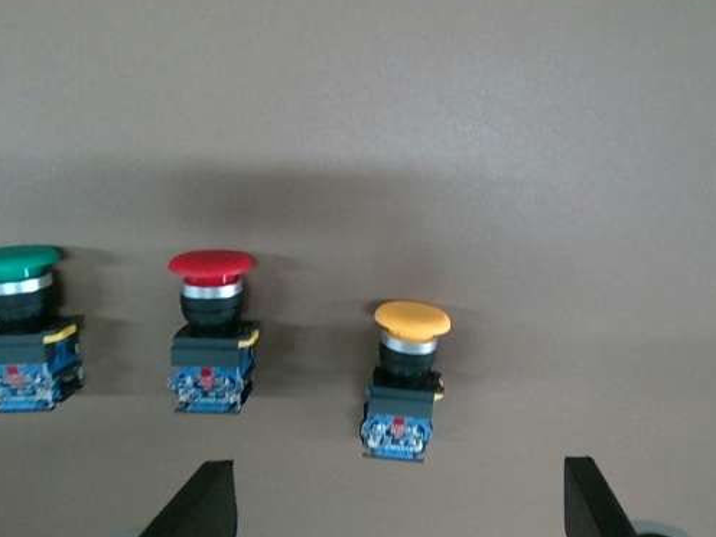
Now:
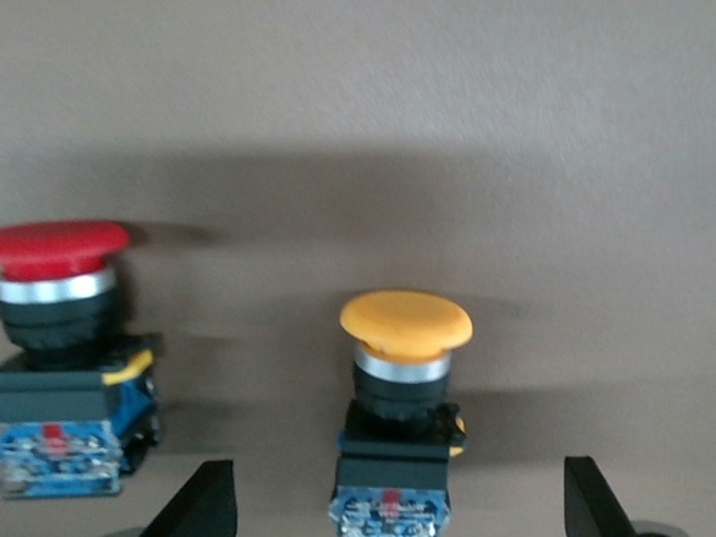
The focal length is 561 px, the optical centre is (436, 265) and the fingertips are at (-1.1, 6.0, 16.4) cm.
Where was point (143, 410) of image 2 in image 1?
[249, 366]
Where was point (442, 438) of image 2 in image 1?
[430, 389]
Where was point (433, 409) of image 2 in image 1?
[426, 371]
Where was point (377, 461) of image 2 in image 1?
[391, 399]
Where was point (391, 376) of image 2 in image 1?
[402, 349]
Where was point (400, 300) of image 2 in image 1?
[409, 307]
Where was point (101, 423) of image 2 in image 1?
[236, 369]
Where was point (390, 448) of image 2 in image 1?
[399, 392]
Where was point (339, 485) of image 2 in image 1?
[368, 413]
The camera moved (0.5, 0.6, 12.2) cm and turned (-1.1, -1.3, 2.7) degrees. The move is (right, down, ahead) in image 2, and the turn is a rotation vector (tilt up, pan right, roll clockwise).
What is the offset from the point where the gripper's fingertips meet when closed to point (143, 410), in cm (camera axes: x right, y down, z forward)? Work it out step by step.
Same point in image 1: (249, 366)
Lens distortion: small
With the camera's turn undone = (249, 366) rotated by (1.1, 1.3, -2.7) degrees = (268, 363)
Disparity in x = 268 - 143 = 125 px
Pixels from centre = 268 - 436 = -168 px
Depth = (focal length × move right - pixels from centre × move ahead) / disparity = (561 × 0.5 - (-168) × 12.2) / 125 = (280.5 - (-2049.6)) / 125 = 2330.1 / 125 = 18.6 cm
Right of the camera = (x - centre x) × depth / focal length = (143 - 436) × 18.6 / 561 = -9.7 cm
Down from the camera = (y - centre y) × depth / focal length = (410 - 265) × 18.6 / 561 = 4.8 cm
From the fingertips = (right, down, depth) - fingertips = (-9.7, 4.8, 18.6) - (-1.1, 6.0, 16.4) = (-8.6, -1.2, 2.2) cm
Would closing now pinch that exact spot? no
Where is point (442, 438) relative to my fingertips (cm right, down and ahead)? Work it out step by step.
Same point in image 1: (430, 389)
Lens distortion: small
With the camera's turn undone = (430, 389) rotated by (1.1, 1.3, -2.7) degrees = (448, 378)
Disparity in y = 378 - 438 = -60 px
Pixels from centre = 378 - 265 = 113 px
Depth = (focal length × move down - pixels from centre × move ahead) / disparity = (561 × 0.6 - 113 × 12.2) / (-60) = (336.6 - 1378.6) / (-60) = -1042 / (-60) = 17.4 cm
Right of the camera = (x - centre x) × depth / focal length = (442 - 436) × 17.4 / 561 = 0.2 cm
Down from the camera = (y - centre y) × depth / focal length = (438 - 265) × 17.4 / 561 = 5.4 cm
From the fingertips = (right, down, depth) - fingertips = (0.2, 5.4, 17.4) - (-1.1, 6.0, 16.4) = (1.3, -0.6, 1.0) cm
Would closing now pinch that exact spot? maybe
